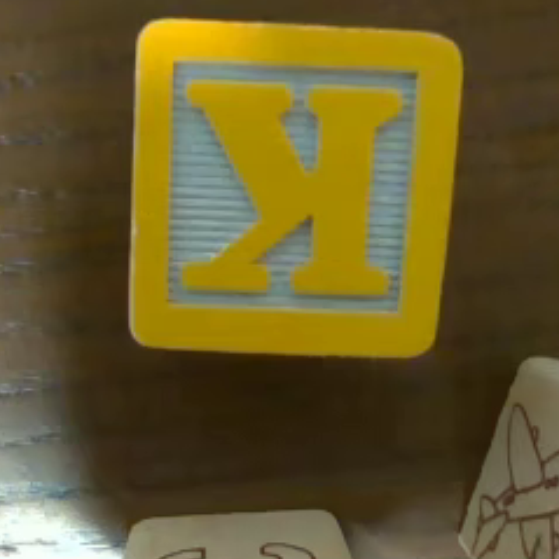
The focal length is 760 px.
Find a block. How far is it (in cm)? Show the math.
Position in the image: (293, 113)
Edge pixels: (285, 351), (301, 27)
Apparent size = sqrt((301 - 285)**2 + (351 - 27)**2) = 324 px
Real size ~ 3.0 cm
Depth = focal length * real size / apparent size = 760 * 3.0 / 324 = 7.0 cm
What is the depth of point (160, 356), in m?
0.10
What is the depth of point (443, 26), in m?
0.10
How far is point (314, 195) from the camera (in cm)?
7.1
